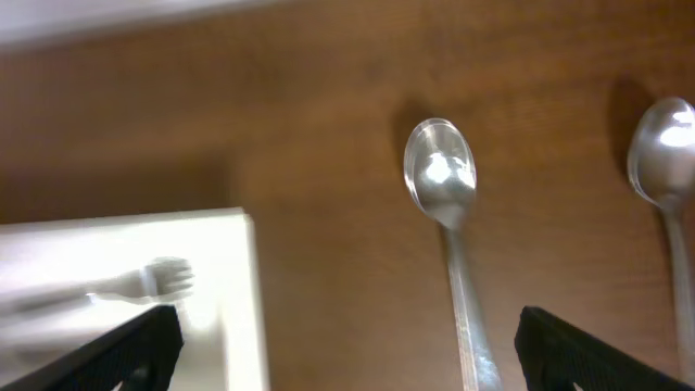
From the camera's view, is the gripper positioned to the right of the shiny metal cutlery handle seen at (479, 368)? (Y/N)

N

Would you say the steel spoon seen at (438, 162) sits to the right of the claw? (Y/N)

Y

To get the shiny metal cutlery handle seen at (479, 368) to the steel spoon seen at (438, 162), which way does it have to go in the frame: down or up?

up

